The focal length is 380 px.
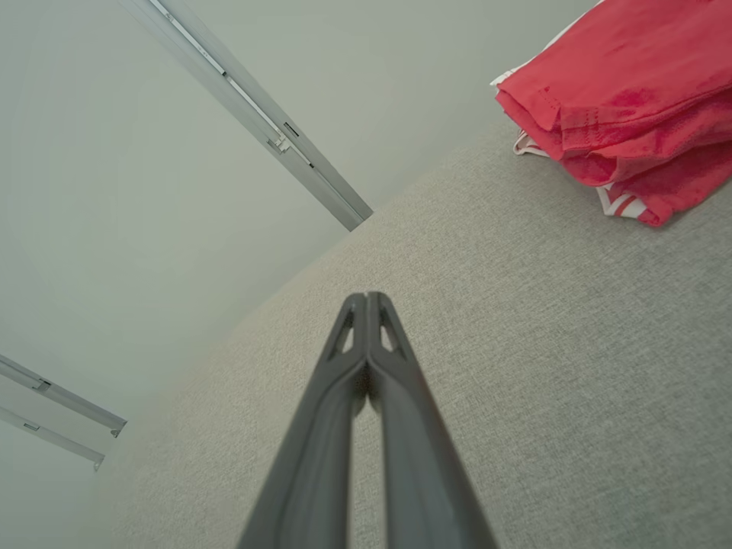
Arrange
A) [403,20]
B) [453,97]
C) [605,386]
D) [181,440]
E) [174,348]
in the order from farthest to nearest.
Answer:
1. [174,348]
2. [453,97]
3. [403,20]
4. [181,440]
5. [605,386]

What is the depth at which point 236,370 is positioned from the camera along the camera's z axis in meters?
0.438

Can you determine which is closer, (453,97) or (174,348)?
(453,97)

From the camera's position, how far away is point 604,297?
20.0 cm

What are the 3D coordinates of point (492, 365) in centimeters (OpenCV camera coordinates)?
(7.3, 5.2, 21.8)

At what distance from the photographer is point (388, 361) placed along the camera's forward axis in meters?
0.080

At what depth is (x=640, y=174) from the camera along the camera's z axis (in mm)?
209

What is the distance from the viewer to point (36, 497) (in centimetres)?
88.5

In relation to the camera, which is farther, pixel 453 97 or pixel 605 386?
pixel 453 97

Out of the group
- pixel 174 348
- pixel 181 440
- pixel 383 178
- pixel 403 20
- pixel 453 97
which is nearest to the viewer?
pixel 181 440

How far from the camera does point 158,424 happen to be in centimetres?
51.1

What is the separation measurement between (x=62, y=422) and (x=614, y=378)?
140.6 centimetres

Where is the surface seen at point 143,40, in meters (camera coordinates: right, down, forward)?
(-0.388, -0.409, 0.629)

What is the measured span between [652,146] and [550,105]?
0.239 feet

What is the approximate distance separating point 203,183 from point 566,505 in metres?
0.800

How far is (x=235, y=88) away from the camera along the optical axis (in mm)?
686

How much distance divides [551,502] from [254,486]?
0.714 feet

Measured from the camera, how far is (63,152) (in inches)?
28.33

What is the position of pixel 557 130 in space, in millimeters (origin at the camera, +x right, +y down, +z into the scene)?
(117, -89, 233)

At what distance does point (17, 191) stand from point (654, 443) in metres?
1.077

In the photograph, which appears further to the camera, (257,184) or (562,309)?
(257,184)

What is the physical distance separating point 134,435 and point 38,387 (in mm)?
780

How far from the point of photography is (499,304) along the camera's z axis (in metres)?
0.241
